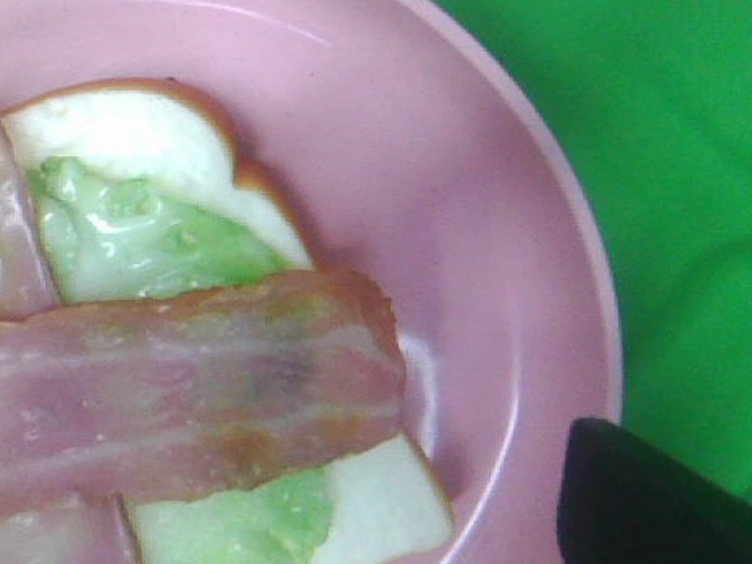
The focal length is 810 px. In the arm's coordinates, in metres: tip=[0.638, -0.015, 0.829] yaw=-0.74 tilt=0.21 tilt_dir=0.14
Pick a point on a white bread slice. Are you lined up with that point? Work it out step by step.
White bread slice: at (149, 128)
Spot straight below the gripper: (223, 373)
Error right in the picture ≈ -0.015 m
Error up in the picture ≈ 0.050 m
Picture right, in the arm's axes = (cos(yaw), sin(yaw)) = (cos(-0.74), sin(-0.74)) = (0.738, -0.674)
Picture up, in the arm's axes = (-sin(yaw), cos(yaw)) = (0.674, 0.738)
Move = error right × picture right + error up × picture up = -0.015 × (0.738, -0.674) + 0.050 × (0.674, 0.738) = (0.023, 0.047) m
Goal = tip + move = (0.638, -0.015) + (0.023, 0.047) = (0.661, 0.032) m
Length of the move = √(0.023² + 0.047²) = 0.052 m
Lined up (within 0.02 m)? 0.052 ≥ 0.02, so no
